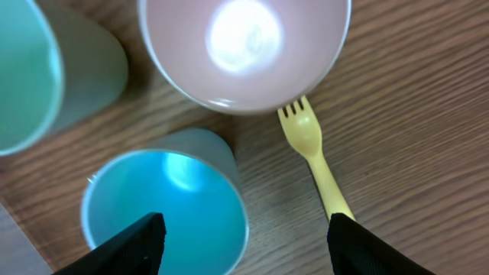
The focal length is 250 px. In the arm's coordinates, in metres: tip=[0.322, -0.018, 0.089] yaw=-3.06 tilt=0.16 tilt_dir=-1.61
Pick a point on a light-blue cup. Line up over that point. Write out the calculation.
Light-blue cup: pixel (173, 179)
Spot straight below the gripper: (240, 147)
Gap right in the picture ≈ -0.053 m
Gap up in the picture ≈ -0.027 m
Picture right, in the arm's axes = (cos(yaw), sin(yaw)) = (cos(-3.06), sin(-3.06)) = (-0.997, -0.082)
Picture up, in the arm's axes = (-sin(yaw), cos(yaw)) = (0.082, -0.997)
Move = gap right * picture right + gap up * picture up = -0.053 * (-0.997, -0.082) + (-0.027) * (0.082, -0.997) = (0.051, 0.031) m
New position = tip + move = (0.322, -0.018) + (0.051, 0.031) = (0.373, 0.013) m
Length of the move = sqrt(0.051^2 + 0.031^2) = 0.060 m
Already lined up (within 0.02 m)? 0.060 >= 0.02, so no
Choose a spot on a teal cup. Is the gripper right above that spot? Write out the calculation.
Teal cup: pixel (63, 61)
Spot straight below the gripper: (240, 147)
Gap right in the picture ≈ -0.069 m
Gap up in the picture ≈ 0.061 m
Picture right, in the arm's axes = (cos(yaw), sin(yaw)) = (cos(-3.06), sin(-3.06)) = (-0.997, -0.082)
Picture up, in the arm's axes = (-sin(yaw), cos(yaw)) = (0.082, -0.997)
Move = gap right * picture right + gap up * picture up = -0.069 * (-0.997, -0.082) + 0.061 * (0.082, -0.997) = (0.074, -0.055) m
New position = tip + move = (0.322, -0.018) + (0.074, -0.055) = (0.396, -0.073) m
Length of the move = sqrt(0.074^2 + (-0.055)^2) = 0.092 m
Lined up (within 0.02 m)? 0.092 >= 0.02, so no
